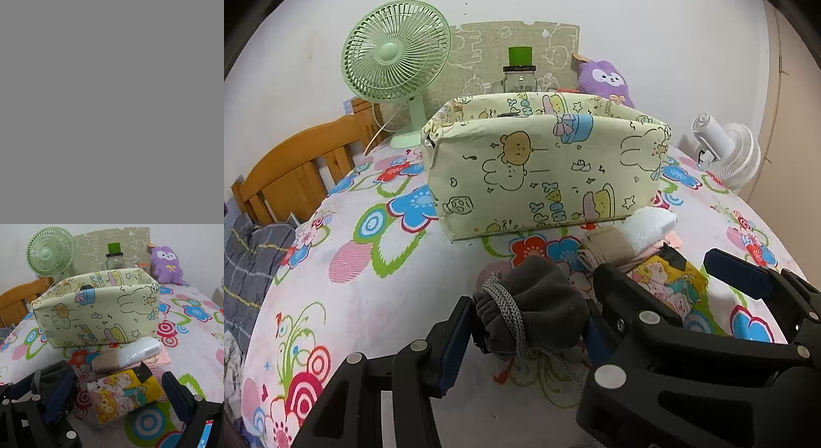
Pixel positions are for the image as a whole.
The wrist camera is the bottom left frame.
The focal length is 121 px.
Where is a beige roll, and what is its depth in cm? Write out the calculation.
Pixel: (106, 364)
Endpoints: (92, 369), (161, 343)
Span in pixels = √((161 - 92)² + (369 - 343)²) = 74 px
True span ≈ 9.4 cm
Distance from the camera = focal length × true span / span in pixels = 121 × 9.4 / 74 = 15.4 cm
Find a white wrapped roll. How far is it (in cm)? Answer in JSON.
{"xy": [139, 352], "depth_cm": 14.9}
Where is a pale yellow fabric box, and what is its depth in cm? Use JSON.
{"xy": [96, 314], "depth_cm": 16.0}
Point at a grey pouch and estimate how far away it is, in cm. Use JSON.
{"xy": [53, 371], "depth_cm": 12.5}
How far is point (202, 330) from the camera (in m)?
0.20
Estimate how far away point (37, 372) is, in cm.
11.8
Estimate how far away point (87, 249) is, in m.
0.48
